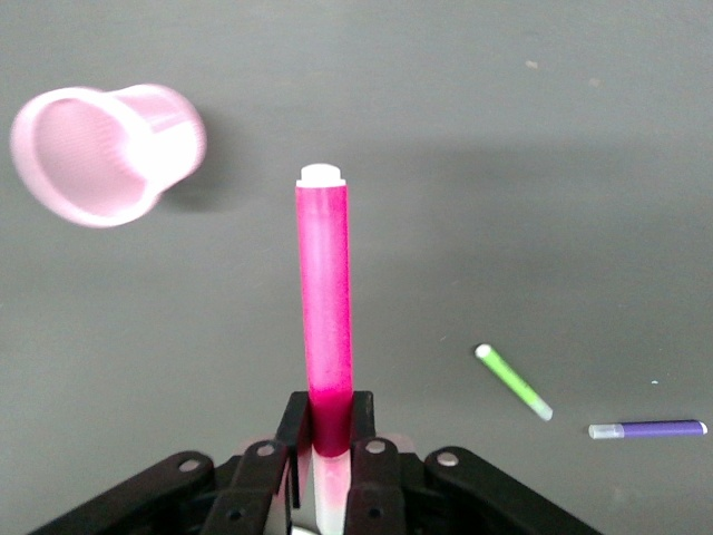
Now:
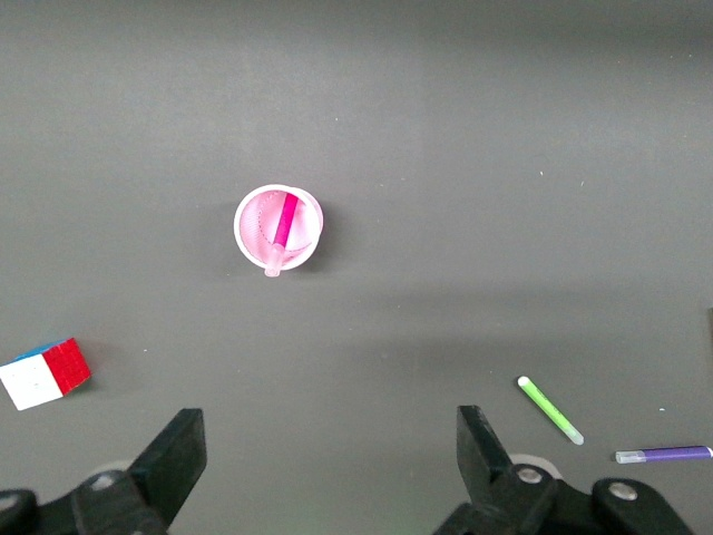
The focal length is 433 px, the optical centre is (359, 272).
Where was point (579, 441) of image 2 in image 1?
[547, 416]
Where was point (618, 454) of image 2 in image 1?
[592, 428]
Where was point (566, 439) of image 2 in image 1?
[532, 413]
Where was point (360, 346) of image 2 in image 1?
[272, 306]
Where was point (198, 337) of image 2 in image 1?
[61, 293]
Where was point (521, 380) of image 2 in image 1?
[481, 349]
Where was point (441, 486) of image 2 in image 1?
hidden
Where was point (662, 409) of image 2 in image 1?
[654, 382]
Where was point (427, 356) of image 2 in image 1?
[360, 319]
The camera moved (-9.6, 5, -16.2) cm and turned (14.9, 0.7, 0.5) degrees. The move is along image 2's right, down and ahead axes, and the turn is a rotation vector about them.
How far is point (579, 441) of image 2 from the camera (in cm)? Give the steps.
Same point in image 1: (547, 416)
Lens distortion: small
Without the rotation = (547, 416) rotated by (-14.9, -0.7, -0.5) degrees = (567, 553)
Shift in y = 553 − 441 = 112 px
Pixels from centre = 553 − 272 = 281 px
Depth = (focal length × move down − pixels from centre × move ahead) ÷ shift = (433 × 5 − 281 × (-16.2)) ÷ 112 = (2165 − (-4552.2)) ÷ 112 = 6717.2 ÷ 112 = 60.0 cm
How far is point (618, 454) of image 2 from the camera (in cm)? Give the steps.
Same point in image 1: (592, 428)
Lens distortion: small
Without the rotation = (592, 428) rotated by (-14.9, -0.7, -0.5) degrees = (620, 568)
Shift in y = 568 − 454 = 114 px
Pixels from centre = 568 − 272 = 296 px
Depth = (focal length × move down − pixels from centre × move ahead) ÷ shift = (433 × 5 − 296 × (-16.2)) ÷ 114 = (2165 − (-4795.2)) ÷ 114 = 6960.2 ÷ 114 = 61.1 cm
